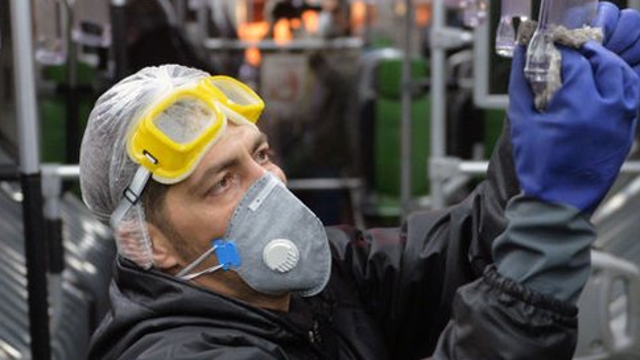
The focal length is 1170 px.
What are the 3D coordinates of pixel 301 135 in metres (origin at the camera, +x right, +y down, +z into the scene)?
(-0.14, -0.34, 8.92)

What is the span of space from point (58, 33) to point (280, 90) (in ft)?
16.2

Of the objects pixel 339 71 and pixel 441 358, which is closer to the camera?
pixel 441 358

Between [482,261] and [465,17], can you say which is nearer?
[482,261]

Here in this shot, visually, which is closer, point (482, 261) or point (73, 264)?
point (482, 261)

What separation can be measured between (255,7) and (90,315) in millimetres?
11629

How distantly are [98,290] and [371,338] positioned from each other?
4095mm

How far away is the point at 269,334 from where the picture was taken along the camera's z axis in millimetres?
1826

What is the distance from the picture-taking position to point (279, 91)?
8.70m

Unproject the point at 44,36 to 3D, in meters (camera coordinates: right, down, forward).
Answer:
(-0.88, -0.46, 3.72)

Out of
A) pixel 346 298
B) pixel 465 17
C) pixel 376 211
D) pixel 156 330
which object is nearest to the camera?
pixel 156 330

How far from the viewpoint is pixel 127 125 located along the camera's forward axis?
6.25 ft

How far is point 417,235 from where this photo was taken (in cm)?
217

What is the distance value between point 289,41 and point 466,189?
3134mm

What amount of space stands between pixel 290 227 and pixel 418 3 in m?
8.79

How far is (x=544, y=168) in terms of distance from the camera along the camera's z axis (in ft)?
4.61

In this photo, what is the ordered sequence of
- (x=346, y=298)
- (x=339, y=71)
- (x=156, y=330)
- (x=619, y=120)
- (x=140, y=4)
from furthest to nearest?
(x=339, y=71), (x=140, y=4), (x=346, y=298), (x=156, y=330), (x=619, y=120)

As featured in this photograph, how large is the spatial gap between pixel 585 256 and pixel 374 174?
6643 mm

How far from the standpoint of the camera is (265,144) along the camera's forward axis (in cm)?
199

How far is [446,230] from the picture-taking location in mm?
2140

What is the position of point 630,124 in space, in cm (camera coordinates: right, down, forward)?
(37, -7, 141)

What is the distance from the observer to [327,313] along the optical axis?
2.01m

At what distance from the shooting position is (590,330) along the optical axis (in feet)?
12.1
